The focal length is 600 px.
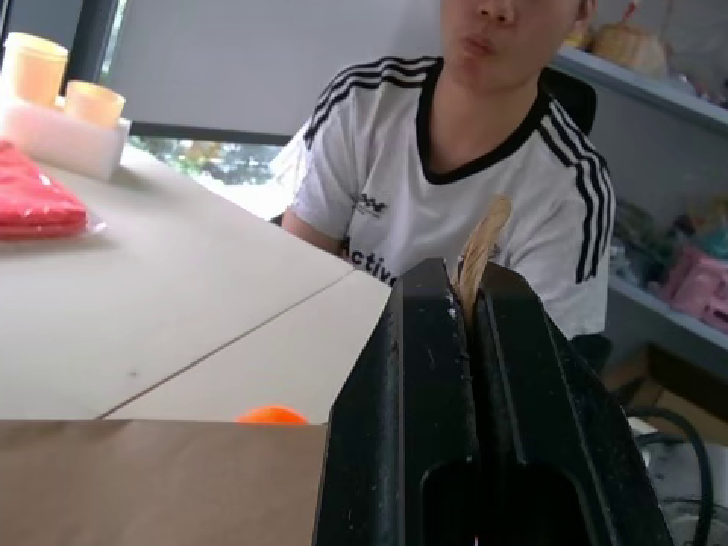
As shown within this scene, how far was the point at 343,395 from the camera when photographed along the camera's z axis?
7.0cm

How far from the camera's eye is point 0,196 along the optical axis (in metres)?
0.487

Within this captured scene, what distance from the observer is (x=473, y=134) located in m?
0.760

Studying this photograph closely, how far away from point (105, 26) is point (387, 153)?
51.4cm

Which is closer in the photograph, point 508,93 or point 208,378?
point 208,378

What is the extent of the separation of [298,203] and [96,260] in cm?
35.9

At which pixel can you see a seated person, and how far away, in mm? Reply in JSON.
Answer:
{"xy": [467, 194], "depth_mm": 784}

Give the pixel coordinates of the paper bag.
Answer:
[102, 505]

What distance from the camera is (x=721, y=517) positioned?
0.276m

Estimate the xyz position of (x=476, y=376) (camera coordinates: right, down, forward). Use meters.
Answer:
(0.014, 0.012, 0.072)

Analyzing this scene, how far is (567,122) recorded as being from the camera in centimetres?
75.3

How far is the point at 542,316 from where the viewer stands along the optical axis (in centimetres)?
7.5

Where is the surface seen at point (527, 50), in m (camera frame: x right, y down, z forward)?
(0.182, -0.249, 0.645)

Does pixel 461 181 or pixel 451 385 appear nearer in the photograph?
pixel 451 385

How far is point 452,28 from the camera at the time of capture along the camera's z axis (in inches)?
25.86

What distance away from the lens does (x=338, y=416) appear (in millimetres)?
67

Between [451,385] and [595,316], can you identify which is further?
[595,316]

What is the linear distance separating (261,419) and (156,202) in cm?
42.0

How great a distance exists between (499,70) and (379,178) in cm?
22.6
